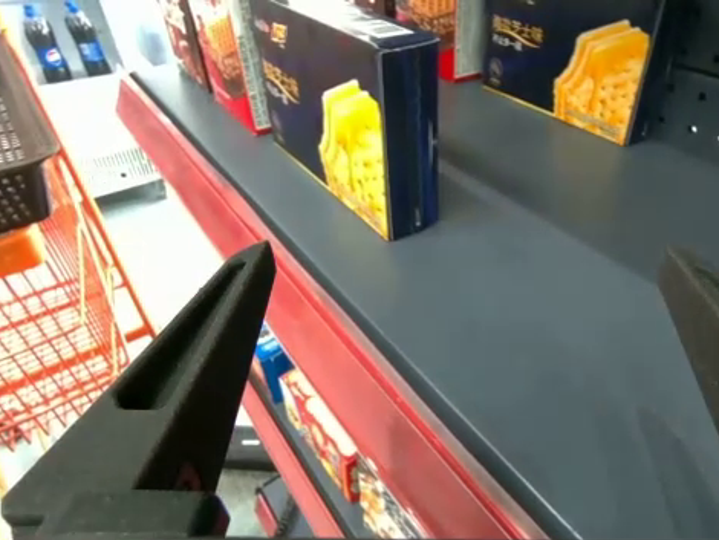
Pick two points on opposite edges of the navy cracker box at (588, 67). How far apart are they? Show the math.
True span ≈ 15.9 cm
Edge pixels: (486, 61), (666, 73)
Span in the image = √((666 - 486)² + (73 - 61)²) = 180 px
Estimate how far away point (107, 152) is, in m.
1.603
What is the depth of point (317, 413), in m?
0.514
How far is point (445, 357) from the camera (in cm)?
23.2
